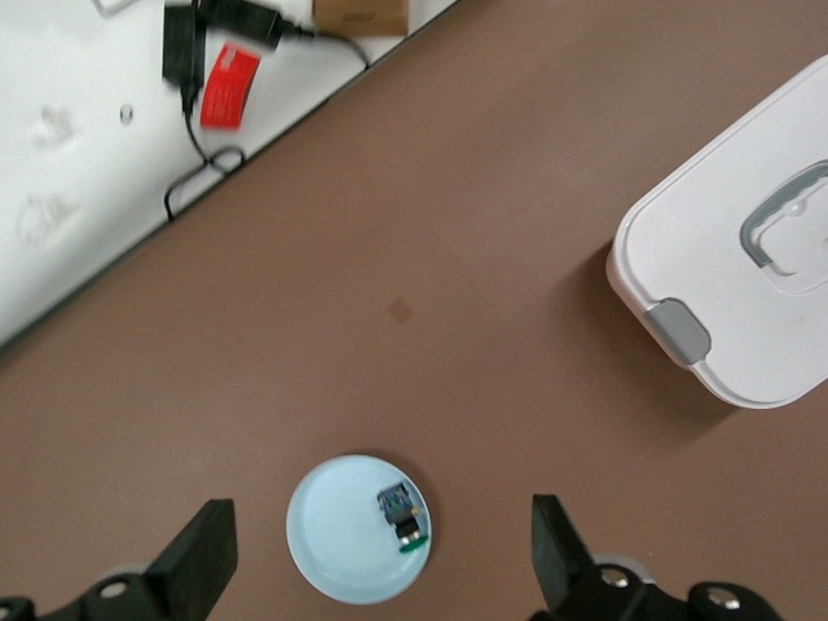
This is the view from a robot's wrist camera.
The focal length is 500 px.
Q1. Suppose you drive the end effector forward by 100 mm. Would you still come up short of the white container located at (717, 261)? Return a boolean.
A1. true

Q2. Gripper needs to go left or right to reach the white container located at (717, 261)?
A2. right

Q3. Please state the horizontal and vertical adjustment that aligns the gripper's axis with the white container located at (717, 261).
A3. 290 mm right, 86 mm up

